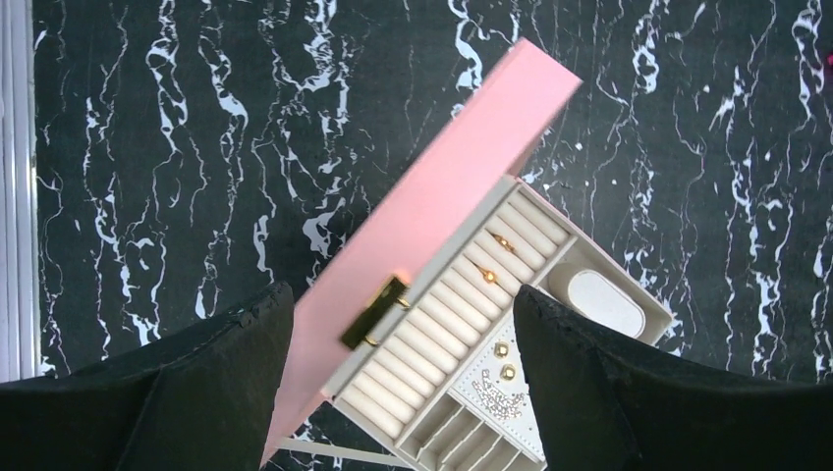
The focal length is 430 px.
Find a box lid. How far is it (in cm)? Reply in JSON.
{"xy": [481, 147], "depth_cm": 15.4}
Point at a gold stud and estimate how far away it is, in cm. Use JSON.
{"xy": [507, 373], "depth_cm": 33.4}
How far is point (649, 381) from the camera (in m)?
0.066
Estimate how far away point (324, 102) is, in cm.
38.9
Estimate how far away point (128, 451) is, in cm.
6.2
